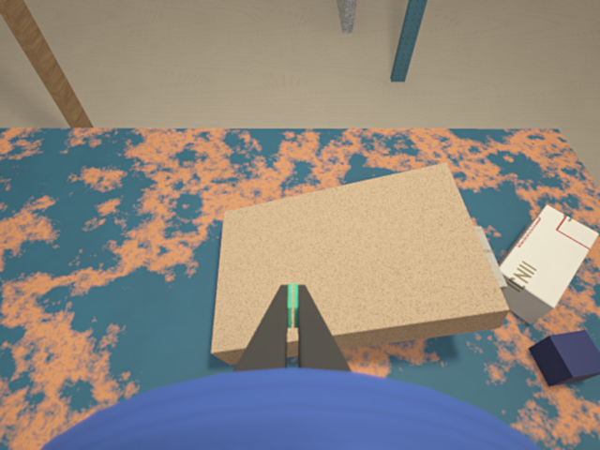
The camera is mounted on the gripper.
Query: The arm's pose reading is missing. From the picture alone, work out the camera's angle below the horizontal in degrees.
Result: 53
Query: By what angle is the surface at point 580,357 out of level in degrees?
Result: 0
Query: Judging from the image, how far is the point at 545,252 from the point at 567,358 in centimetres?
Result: 8.5
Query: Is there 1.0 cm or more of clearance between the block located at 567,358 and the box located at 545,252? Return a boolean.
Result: true
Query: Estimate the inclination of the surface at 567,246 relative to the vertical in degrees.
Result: 90
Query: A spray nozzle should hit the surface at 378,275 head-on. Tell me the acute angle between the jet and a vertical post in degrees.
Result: 16
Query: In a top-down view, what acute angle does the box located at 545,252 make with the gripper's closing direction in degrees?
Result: 45
